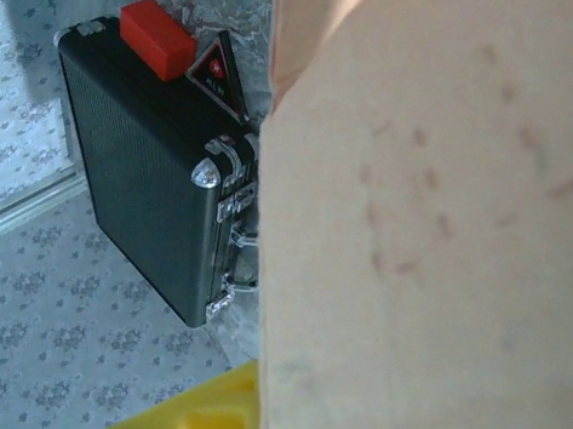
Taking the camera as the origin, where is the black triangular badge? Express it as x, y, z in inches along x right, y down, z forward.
(-1.8, -3.9, 14.1)

